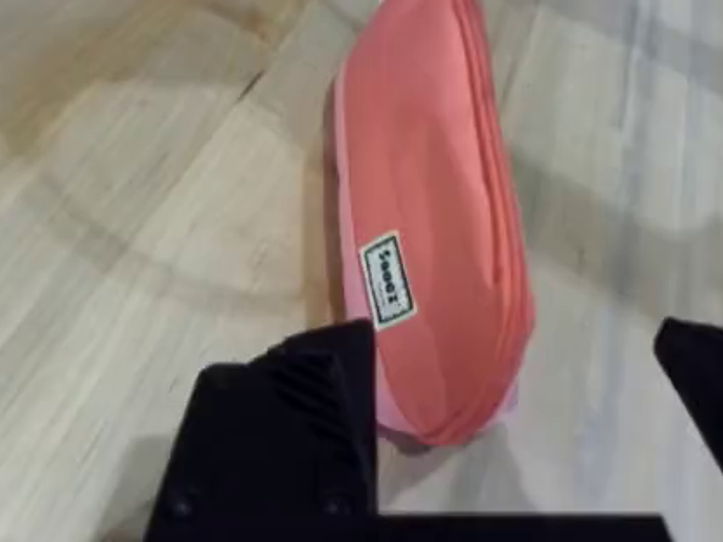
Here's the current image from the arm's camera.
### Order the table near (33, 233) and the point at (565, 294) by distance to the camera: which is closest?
The table near (33, 233)

